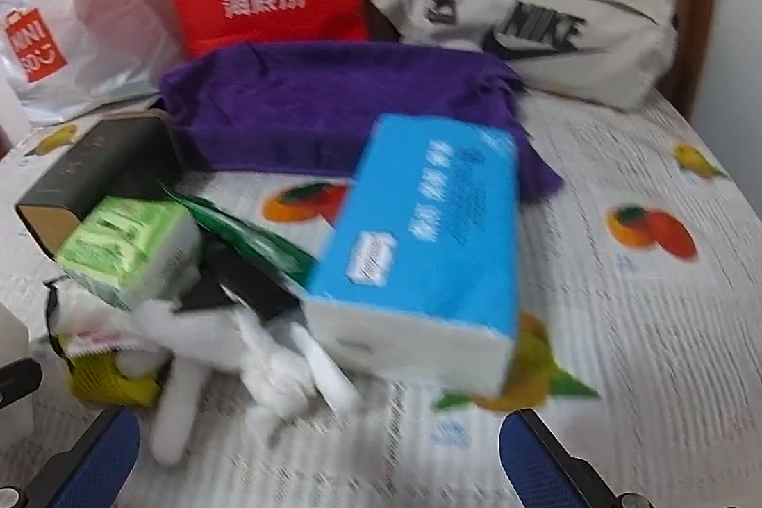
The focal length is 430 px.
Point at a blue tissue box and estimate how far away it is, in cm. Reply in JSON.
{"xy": [415, 280], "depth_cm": 16.9}
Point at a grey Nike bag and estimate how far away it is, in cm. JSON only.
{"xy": [585, 26], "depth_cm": 31.5}
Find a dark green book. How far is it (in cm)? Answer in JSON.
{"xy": [126, 158], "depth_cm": 27.2}
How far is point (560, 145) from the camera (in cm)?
31.7
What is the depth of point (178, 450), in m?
0.181
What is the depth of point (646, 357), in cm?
18.6
